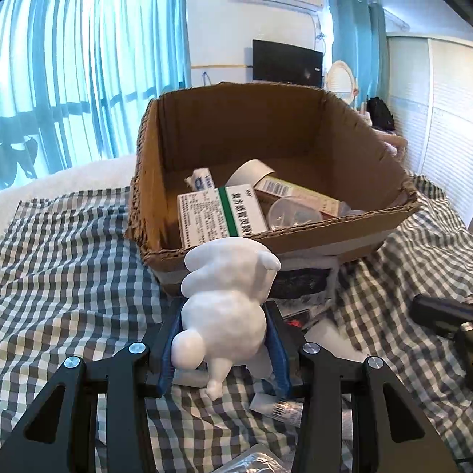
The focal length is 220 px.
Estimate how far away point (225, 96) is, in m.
0.254
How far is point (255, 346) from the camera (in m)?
0.088
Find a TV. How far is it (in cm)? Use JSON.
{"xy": [275, 61], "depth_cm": 143.6}
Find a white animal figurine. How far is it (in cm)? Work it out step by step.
Location: (226, 286)
Edges: (181, 314), (265, 322)
Span in the image = √((265 - 181)² + (322 - 314)²) = 84 px
Real span ≈ 3.6 cm
Distance from the camera = focal length · real span / span in the image = 220 · 3.6 / 84 = 9.4 cm
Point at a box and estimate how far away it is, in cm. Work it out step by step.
Location: (212, 214)
Edges: (179, 222), (260, 207)
Span in the image = √((260 - 179)² + (222 - 207)²) = 82 px
Real span ≈ 7.5 cm
Distance from the camera = focal length · real span / span in the image = 220 · 7.5 / 82 = 20.1 cm
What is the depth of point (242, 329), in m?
0.086
